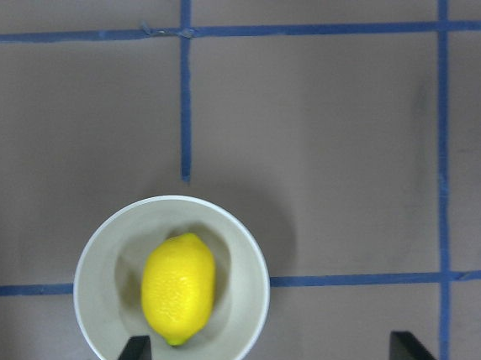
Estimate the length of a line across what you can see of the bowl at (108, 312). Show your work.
True size ≈ 15.0 cm
Edges: (83, 250), (261, 330)
Size in the image = √((261 − 83)² + (330 − 250)²) = 195 px
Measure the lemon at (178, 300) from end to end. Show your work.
True size ≈ 9.3 cm
Edges: (178, 236), (178, 345)
Size in the image = 345 − 236 = 109 px
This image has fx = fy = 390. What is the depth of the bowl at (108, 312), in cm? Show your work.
Distance = focal length × true size ÷ size in the image = 390 × 15.0 ÷ 195 = 30.0 cm
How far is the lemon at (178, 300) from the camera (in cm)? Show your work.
Distance = focal length × true size ÷ size in the image = 390 × 9.3 ÷ 109 = 33.3 cm
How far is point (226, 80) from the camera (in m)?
0.368
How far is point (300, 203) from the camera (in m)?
0.370
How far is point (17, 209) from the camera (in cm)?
36.8
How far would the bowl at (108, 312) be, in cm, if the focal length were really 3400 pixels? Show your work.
Distance = focal length × true size ÷ size in the image = 3400 × 15.0 ÷ 195 = 261.5 cm
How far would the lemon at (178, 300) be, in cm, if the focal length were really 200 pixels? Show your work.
Distance = focal length × true size ÷ size in the image = 200 × 9.3 ÷ 109 = 17.1 cm
